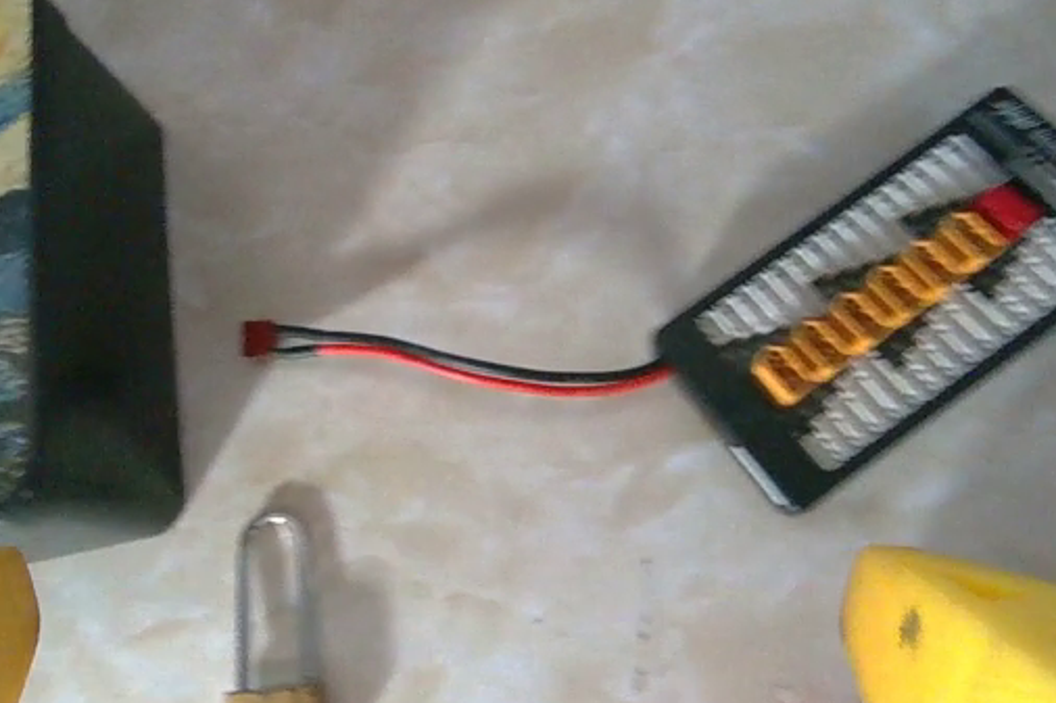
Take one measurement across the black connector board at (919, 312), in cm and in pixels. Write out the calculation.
Actual size ≈ 6.6 cm
Edges: (839, 201), (971, 384)
Size in the image = √((971 - 839)² + (384 - 201)²) = 226 px
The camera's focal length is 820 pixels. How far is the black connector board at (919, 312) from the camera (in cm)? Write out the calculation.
Depth = focal length × actual size / size in the image = 820 × 6.6 / 226 = 23.9 cm
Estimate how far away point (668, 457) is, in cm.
26.0
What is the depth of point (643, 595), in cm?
24.7
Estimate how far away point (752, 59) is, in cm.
30.4
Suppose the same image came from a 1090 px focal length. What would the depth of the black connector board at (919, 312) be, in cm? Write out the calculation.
Depth = focal length × actual size / size in the image = 1090 × 6.6 / 226 = 31.8 cm
